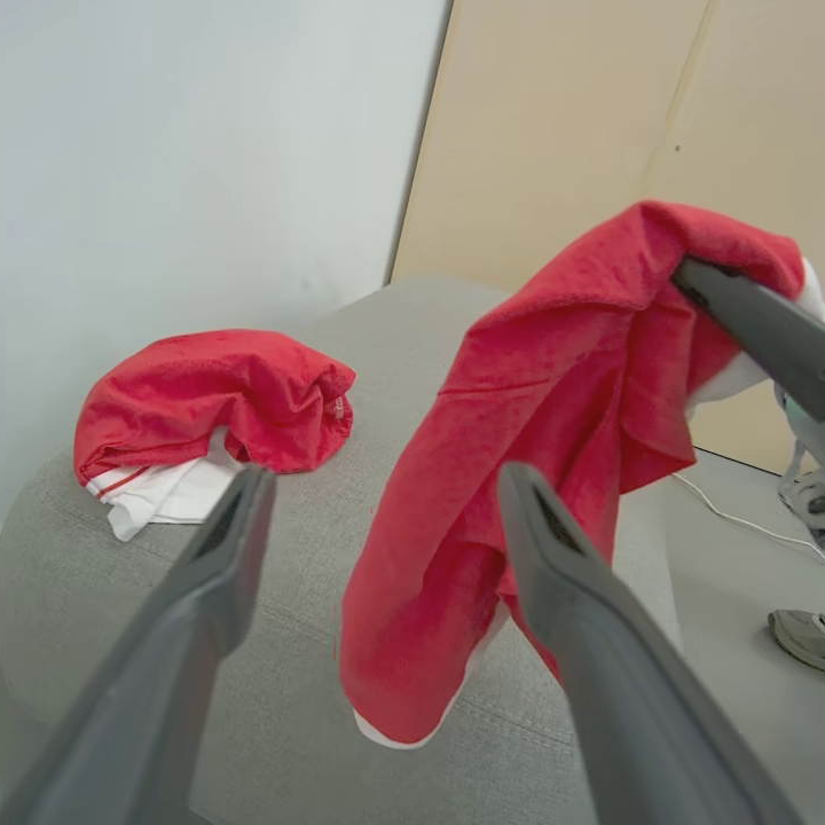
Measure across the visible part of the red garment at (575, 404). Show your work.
True span ≈ 23.6 cm
Opposite edges: (374, 726), (698, 208)
Span in the image = √((698 - 374)² + (726 - 208)²) = 611 px
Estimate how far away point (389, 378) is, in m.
0.62
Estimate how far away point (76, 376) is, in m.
0.72
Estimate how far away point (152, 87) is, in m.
0.67
